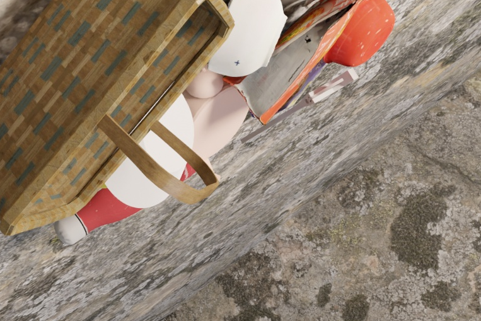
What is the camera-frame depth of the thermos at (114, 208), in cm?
86.6
